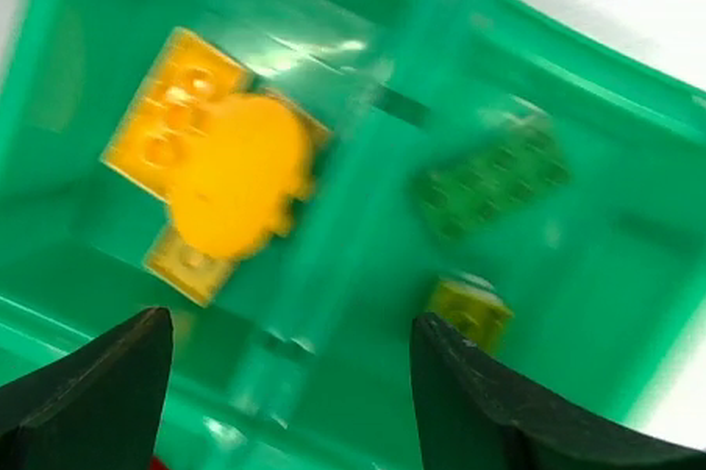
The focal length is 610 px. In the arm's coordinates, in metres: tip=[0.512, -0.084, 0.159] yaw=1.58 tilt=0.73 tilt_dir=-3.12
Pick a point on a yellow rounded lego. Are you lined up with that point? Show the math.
Yellow rounded lego: pixel (241, 177)
Spot straight below the gripper: (296, 280)
Error right in the picture ≈ -0.021 m
Error up in the picture ≈ 0.032 m
Picture right, in the arm's axes = (cos(yaw), sin(yaw)) = (cos(1.58), sin(1.58)) = (-0.009, 1.000)
Picture up, in the arm's axes = (-sin(yaw), cos(yaw)) = (-1.000, -0.009)
Move = error right × picture right + error up × picture up = -0.021 × (-0.009, 1.000) + 0.032 × (-1.000, -0.009) = (-0.032, -0.021) m
Target = tip + move = (0.512, -0.084) + (-0.032, -0.021) = (0.480, -0.105) m
Length of the move = √((-0.032)² + (-0.021)²) = 0.038 m
Lined up (within 0.02 m)? 0.038 ≥ 0.02, so no
